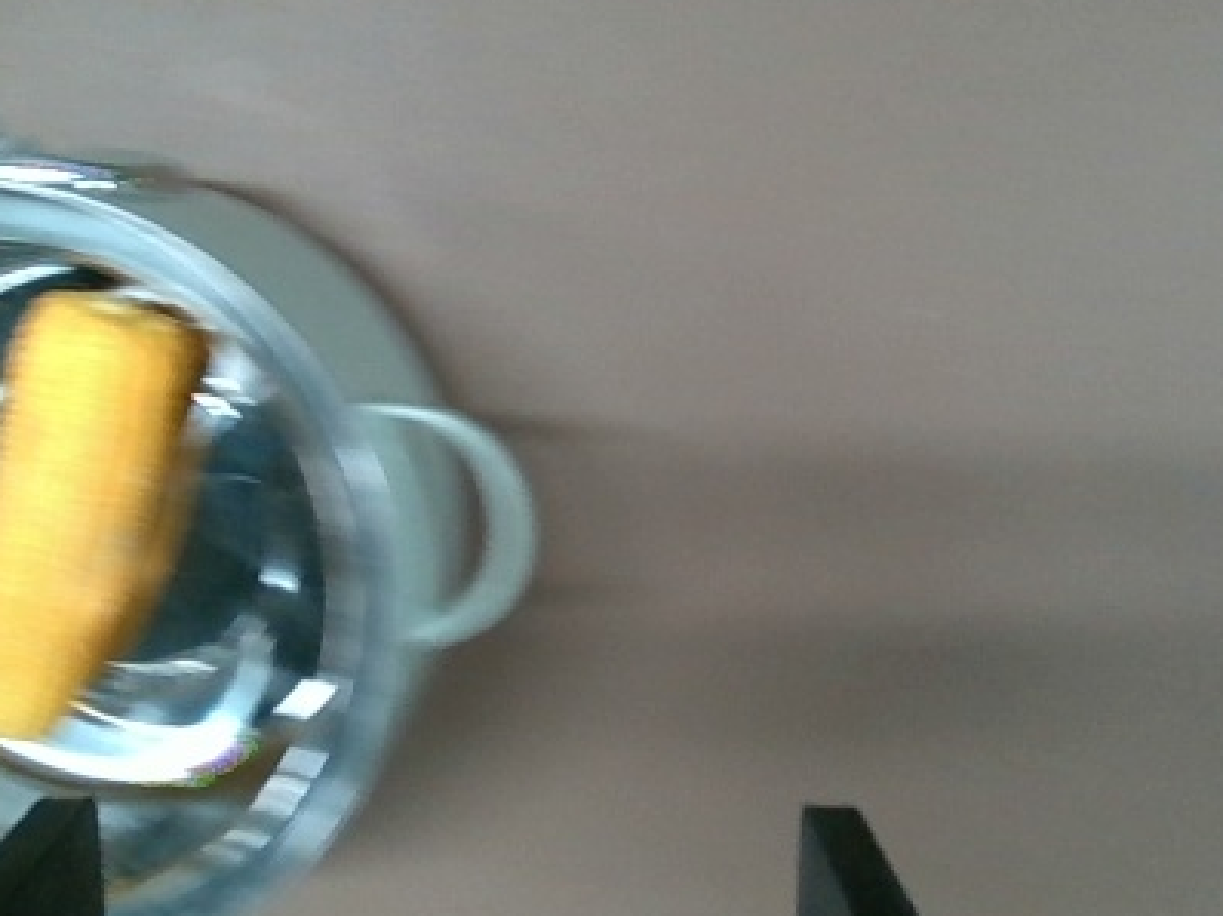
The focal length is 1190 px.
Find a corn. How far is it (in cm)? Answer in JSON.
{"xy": [78, 502], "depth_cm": 36.8}
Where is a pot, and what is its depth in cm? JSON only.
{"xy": [373, 585], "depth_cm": 32.8}
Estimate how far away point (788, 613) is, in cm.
46.0
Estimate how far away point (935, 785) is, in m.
0.466
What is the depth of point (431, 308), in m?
0.451
